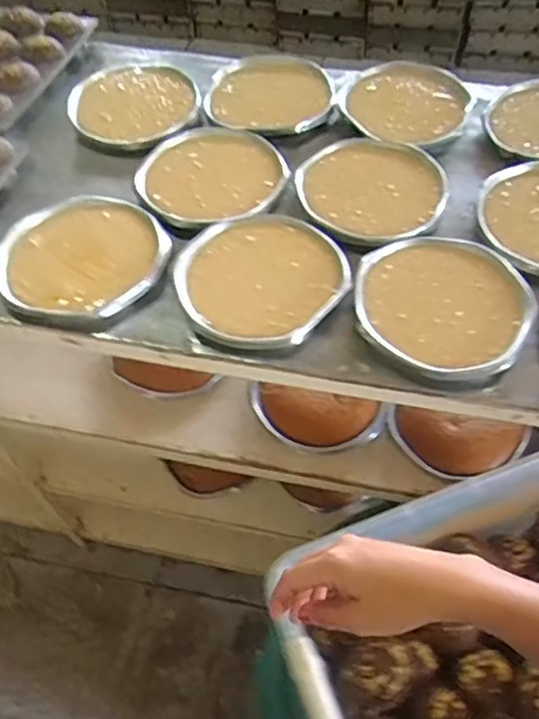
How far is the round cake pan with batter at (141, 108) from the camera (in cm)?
99.0
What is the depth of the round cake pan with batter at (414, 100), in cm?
97.5
